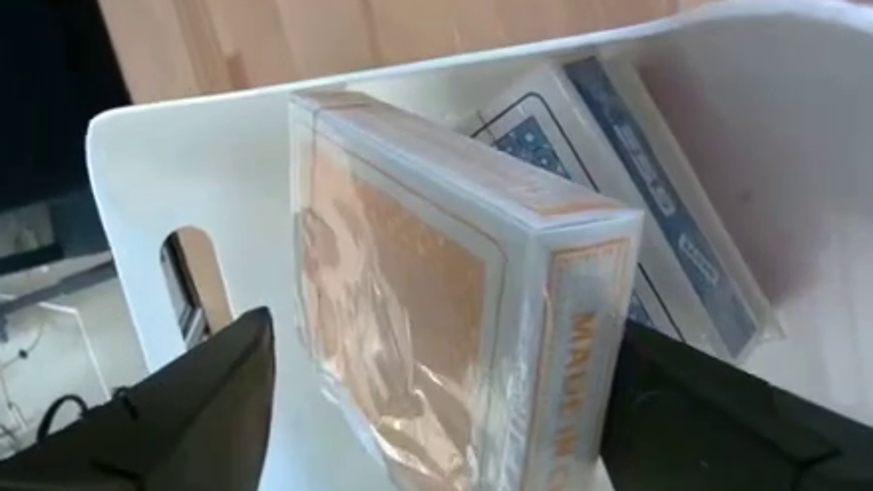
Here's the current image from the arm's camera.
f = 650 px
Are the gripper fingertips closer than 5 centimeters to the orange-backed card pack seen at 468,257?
Yes

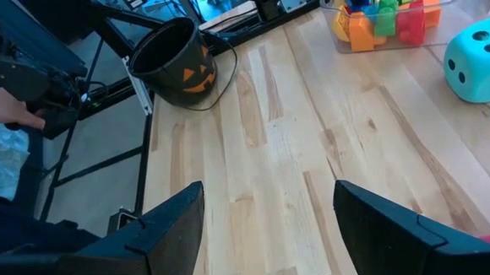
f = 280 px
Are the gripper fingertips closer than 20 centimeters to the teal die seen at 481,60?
No

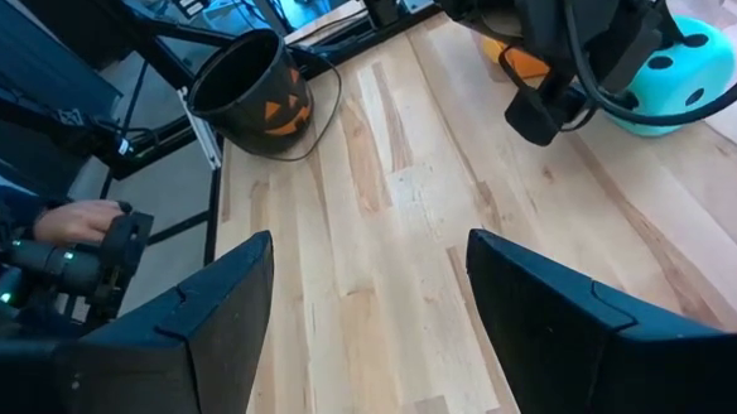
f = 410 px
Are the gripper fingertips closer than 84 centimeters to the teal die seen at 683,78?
Yes

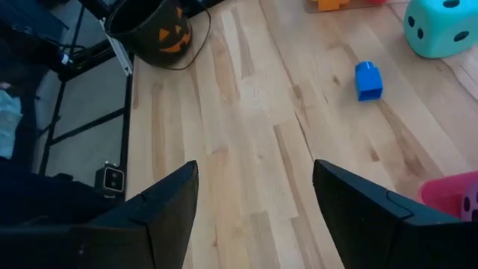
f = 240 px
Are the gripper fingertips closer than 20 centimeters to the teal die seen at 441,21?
No

